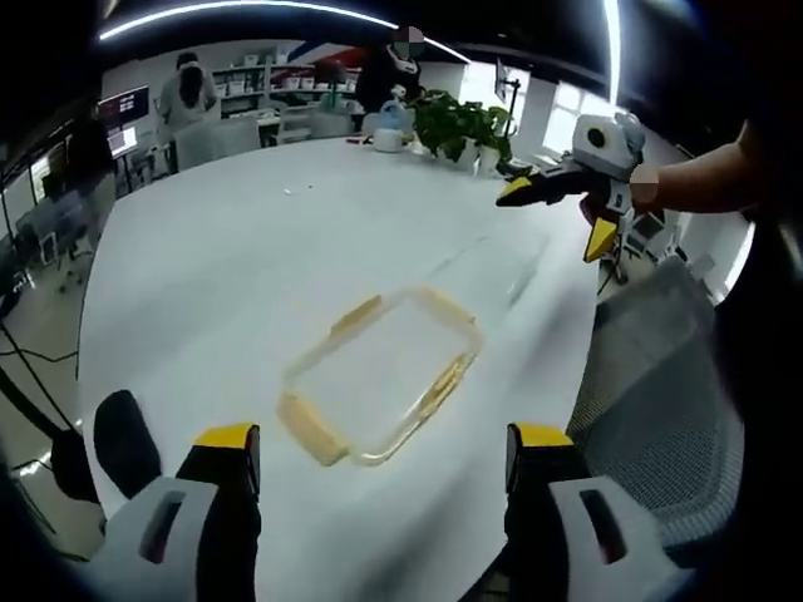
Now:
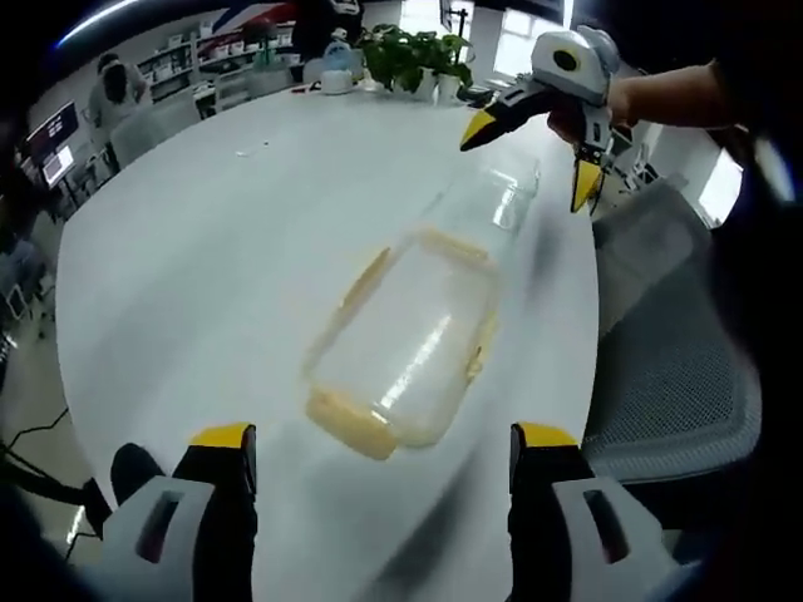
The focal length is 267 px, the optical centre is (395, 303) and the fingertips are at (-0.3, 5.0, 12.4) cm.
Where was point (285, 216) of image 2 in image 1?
[310, 253]
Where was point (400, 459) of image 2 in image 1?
[347, 471]
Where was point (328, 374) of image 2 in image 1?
[304, 388]
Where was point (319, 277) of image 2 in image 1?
[320, 309]
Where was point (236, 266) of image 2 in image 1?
[257, 284]
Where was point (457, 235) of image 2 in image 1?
[450, 298]
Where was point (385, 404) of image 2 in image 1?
[344, 422]
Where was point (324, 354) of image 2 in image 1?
[306, 370]
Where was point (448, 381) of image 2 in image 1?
[404, 416]
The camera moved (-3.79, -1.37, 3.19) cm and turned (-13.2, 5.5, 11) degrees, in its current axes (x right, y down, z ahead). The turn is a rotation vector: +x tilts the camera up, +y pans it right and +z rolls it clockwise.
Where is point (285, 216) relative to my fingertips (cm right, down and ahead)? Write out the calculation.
Same point in image 1: (310, 253)
Lens distortion: too large to triangulate
Estimated depth ≈ 27.2 cm
Right of the camera ≈ -12.4 cm
Down from the camera ≈ -9.8 cm
From the fingertips = (right, down, depth) - fingertips = (-12.4, -9.8, 27.2) - (-0.3, 5.0, 12.4) = (-12.1, -14.8, 14.8) cm
Is that point where the fingertips would close? no
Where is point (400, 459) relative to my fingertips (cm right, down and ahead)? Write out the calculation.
Same point in image 1: (347, 471)
Lens distortion: too large to triangulate
Estimated depth ≈ 14.9 cm
Right of the camera ≈ 0.4 cm
Down from the camera ≈ 10.0 cm
From the fingertips = (right, down, depth) - fingertips = (0.4, 10.0, 14.9) - (-0.3, 5.0, 12.4) = (0.7, 5.0, 2.5) cm
Is that point where the fingertips would close? no
